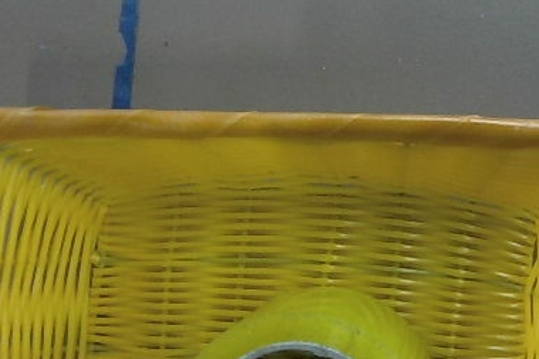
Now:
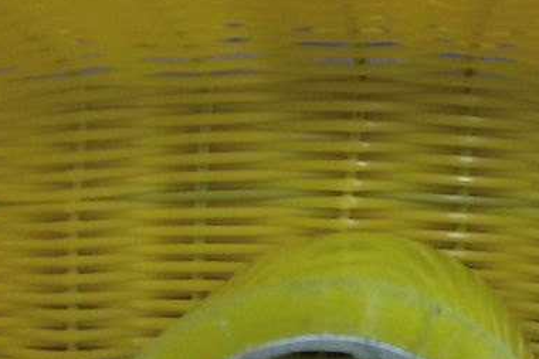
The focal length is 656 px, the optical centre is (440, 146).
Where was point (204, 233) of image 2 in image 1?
[243, 282]
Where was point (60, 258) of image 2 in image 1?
[158, 293]
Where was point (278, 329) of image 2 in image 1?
[277, 338]
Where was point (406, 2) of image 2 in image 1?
[358, 161]
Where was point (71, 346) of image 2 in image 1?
[162, 346]
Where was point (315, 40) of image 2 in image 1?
[311, 175]
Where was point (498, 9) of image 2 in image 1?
[408, 167]
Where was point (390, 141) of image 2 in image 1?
[354, 232]
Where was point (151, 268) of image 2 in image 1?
[211, 302]
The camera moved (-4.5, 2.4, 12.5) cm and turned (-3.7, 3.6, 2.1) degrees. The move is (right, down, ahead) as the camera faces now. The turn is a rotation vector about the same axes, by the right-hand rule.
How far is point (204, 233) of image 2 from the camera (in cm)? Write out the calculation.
In image 1: (243, 282)
Lens distortion: small
Corrected for the turn = (243, 282) rotated by (3.7, -3.6, -2.1) degrees = (204, 249)
Parallax in y = 249 - 233 = 16 px
Pixels from centre = 249 - 146 = 103 px
Depth = (focal length × move down - pixels from centre × move ahead) / parallax = (656 × 2.4 - 103 × 12.5) / 16 = (1574.4 - 1287.5) / 16 = 286.9 / 16 = 17.9 cm
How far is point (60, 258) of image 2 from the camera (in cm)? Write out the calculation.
In image 1: (158, 293)
Lens distortion: small
Corrected for the turn = (158, 293) rotated by (3.7, -3.6, -2.1) degrees = (117, 264)
Parallax in x = 117 - 60 = 57 px
Pixels from centre = 117 - 440 = -323 px
Depth = (focal length × move right - pixels from centre × move ahead) / parallax = (656 × (-4.5) - (-323) × 12.5) / 57 = (-2952 - (-4037.5)) / 57 = 1085.5 / 57 = 19.0 cm
